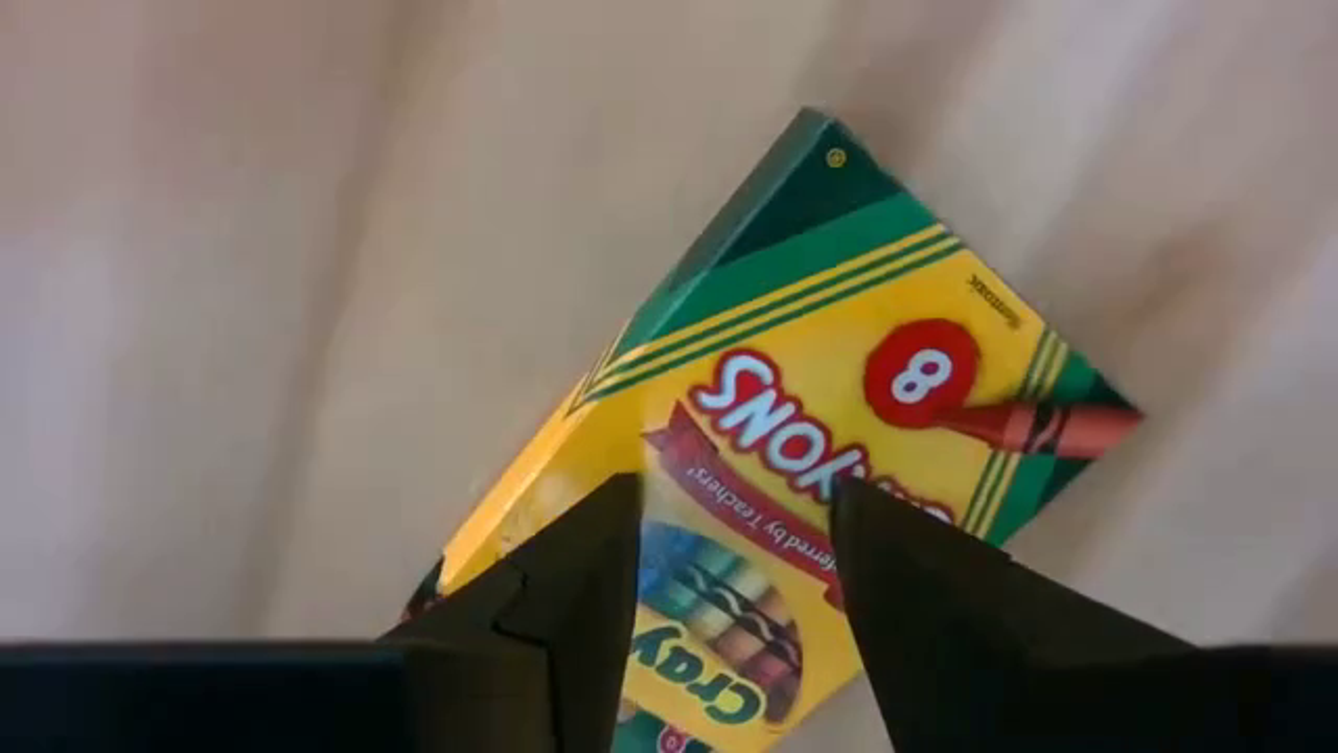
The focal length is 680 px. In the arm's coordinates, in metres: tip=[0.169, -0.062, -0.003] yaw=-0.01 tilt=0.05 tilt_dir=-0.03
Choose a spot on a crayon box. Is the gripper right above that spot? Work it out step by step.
Crayon box: at (839, 398)
Going straight down, the gripper lands at: (737, 500)
Error right in the image ~ 0.013 m
Error up in the image ~ 0.021 m
Image right, in the arm's axes = (cos(yaw), sin(yaw)) = (cos(-0.01), sin(-0.01)) = (1.000, -0.010)
Image up, in the arm's axes = (-sin(yaw), cos(yaw)) = (0.010, 1.000)
Move = error right * image right + error up * image up = 0.013 * (1.000, -0.010) + 0.021 * (0.010, 1.000) = (0.013, 0.021) m
Target = tip + move = (0.169, -0.062) + (0.013, 0.021) = (0.182, -0.041) m
Distance to move = sqrt(0.013**2 + 0.021**2) = 0.025 m
Lined up (within 0.02 m)? 0.025 >= 0.02, so no
